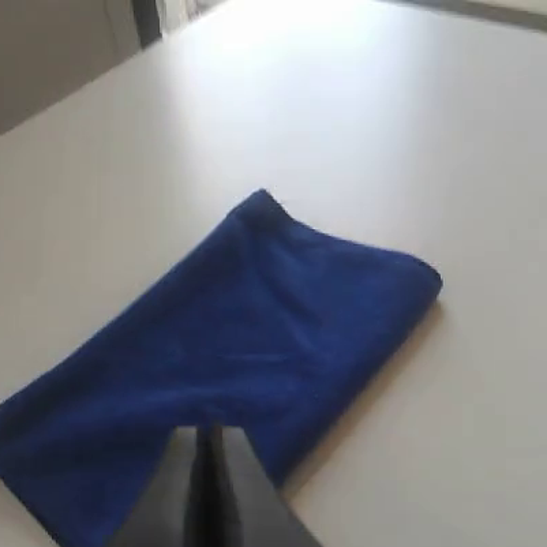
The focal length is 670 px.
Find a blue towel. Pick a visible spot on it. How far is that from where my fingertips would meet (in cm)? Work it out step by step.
Where the fingertips would meet: pixel (207, 476), depth ≈ 12.0 cm
Blue towel: pixel (269, 328), depth ≈ 46.2 cm
Forward = object depth - fingertip depth = 46.2 - 12.0 = 34.2 cm
Right of the fingertips ≈ 4.7 cm
Down from the fingertips ≈ -1.1 cm
Distance = sqrt(forward^2 + right^2 + down^2) = sqrt(34.2^2 + 4.7^2 + (-1.1)^2) = 34.5 cm
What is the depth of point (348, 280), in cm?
47.5
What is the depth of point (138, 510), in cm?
8.7
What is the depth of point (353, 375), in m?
0.417
